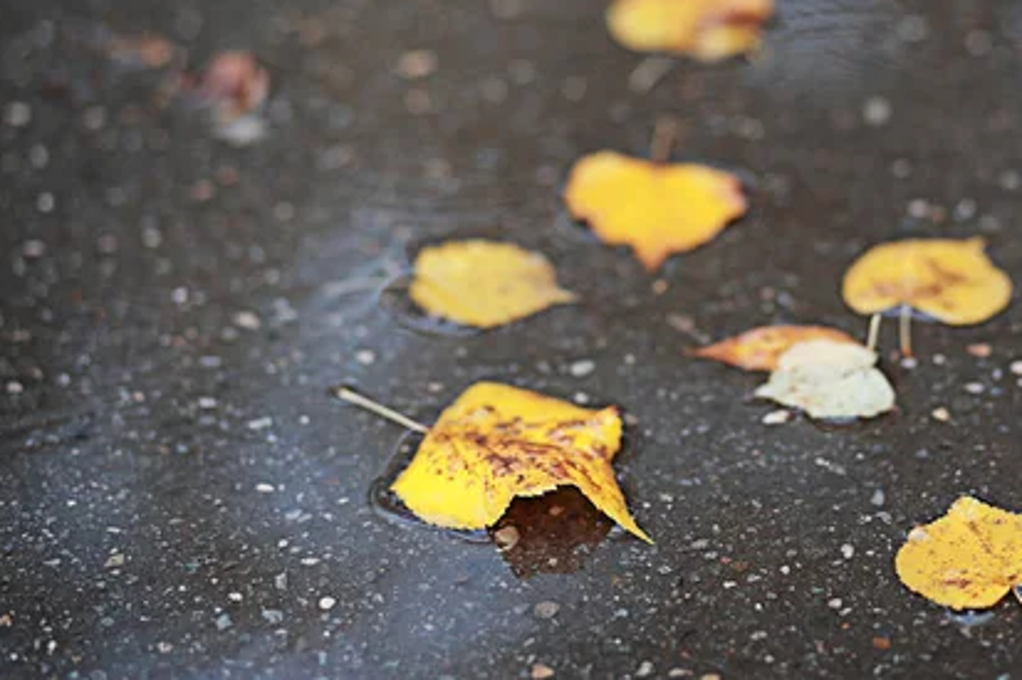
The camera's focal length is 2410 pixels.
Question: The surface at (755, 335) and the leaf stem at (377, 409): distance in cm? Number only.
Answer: 10.5

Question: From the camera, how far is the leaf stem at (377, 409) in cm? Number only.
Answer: 64.3

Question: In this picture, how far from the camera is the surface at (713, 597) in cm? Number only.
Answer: 58.6

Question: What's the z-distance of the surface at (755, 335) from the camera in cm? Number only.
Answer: 66.2

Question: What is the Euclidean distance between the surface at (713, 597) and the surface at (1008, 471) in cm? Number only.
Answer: 8.6

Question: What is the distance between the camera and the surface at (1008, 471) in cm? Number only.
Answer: 61.7

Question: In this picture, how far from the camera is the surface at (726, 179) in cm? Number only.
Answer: 72.5

